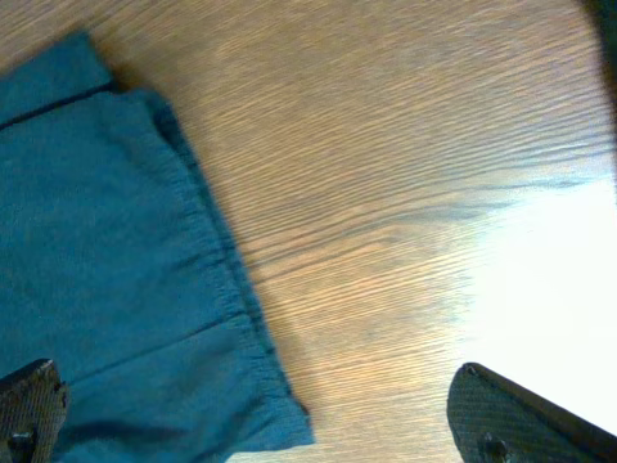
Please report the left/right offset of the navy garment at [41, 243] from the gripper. left 6.1in
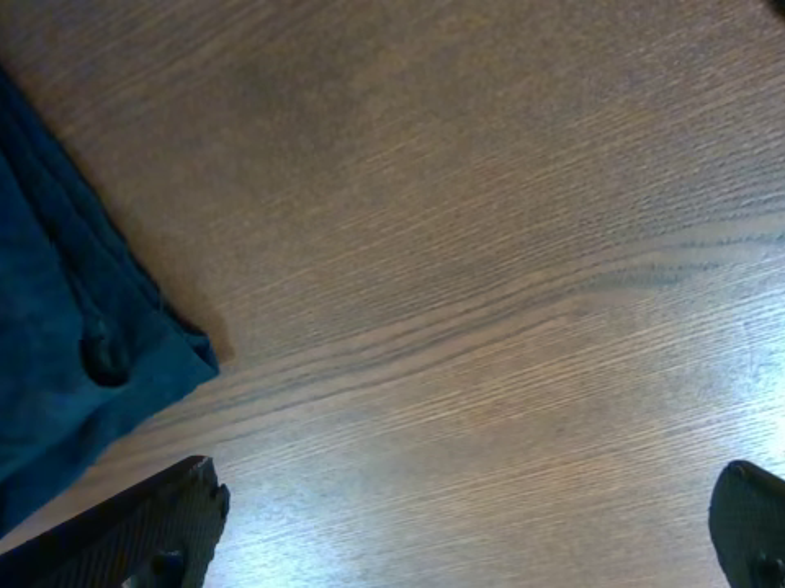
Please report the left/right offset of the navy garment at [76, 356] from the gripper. left 8.6in
